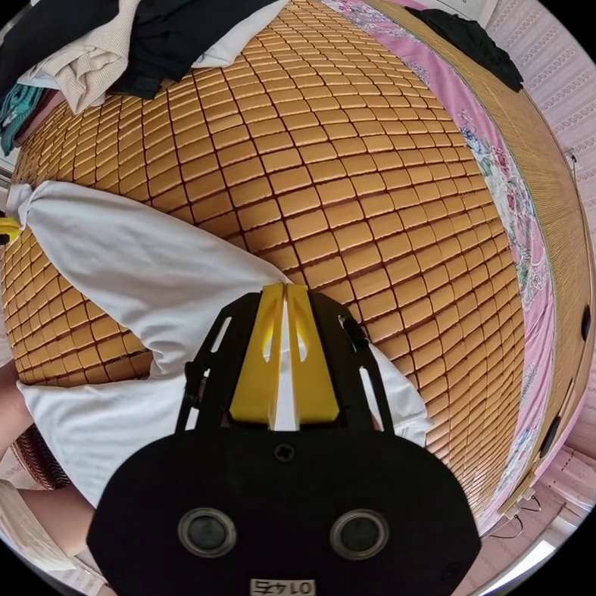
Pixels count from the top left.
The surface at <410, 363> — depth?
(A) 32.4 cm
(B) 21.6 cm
(B)

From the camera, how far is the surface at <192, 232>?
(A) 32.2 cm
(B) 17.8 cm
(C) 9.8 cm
(B)

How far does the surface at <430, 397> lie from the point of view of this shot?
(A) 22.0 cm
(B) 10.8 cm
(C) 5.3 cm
(A)

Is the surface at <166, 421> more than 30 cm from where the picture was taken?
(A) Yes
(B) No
(B)

